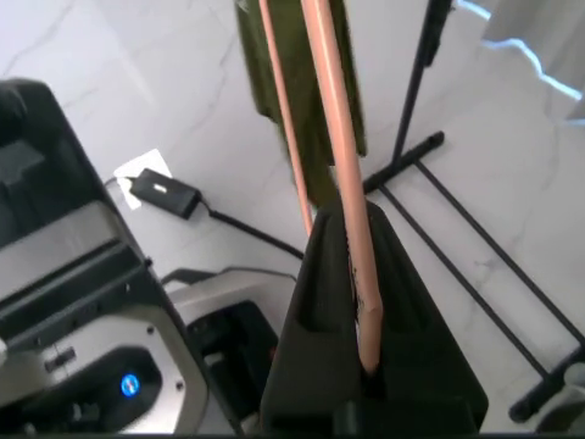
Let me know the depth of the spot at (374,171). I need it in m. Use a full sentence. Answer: Along the camera's viewing axis, the spot at (374,171) is 1.241 m out.
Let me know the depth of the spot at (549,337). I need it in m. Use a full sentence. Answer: Along the camera's viewing axis, the spot at (549,337) is 1.013 m out.
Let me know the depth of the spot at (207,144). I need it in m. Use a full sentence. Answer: Along the camera's viewing axis, the spot at (207,144) is 1.322 m out.
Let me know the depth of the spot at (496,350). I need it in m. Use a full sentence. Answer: Along the camera's viewing axis, the spot at (496,350) is 1.015 m out.
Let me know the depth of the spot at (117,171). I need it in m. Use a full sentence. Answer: Along the camera's viewing axis, the spot at (117,171) is 1.303 m out.
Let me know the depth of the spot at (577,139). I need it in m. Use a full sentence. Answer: Along the camera's viewing axis, the spot at (577,139) is 1.210 m out.
